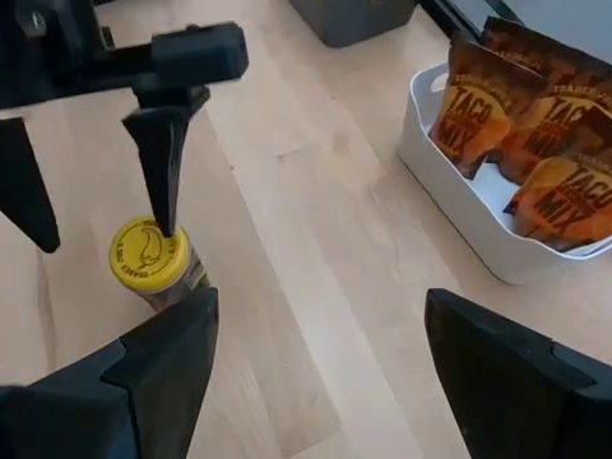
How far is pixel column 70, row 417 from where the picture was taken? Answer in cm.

4.4 cm

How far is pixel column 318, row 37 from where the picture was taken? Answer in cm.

49.0 cm

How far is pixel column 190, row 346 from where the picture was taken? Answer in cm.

8.1 cm

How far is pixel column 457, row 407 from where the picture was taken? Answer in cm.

9.1 cm

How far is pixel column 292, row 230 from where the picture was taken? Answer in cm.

37.5 cm

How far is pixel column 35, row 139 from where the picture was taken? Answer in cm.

41.1 cm

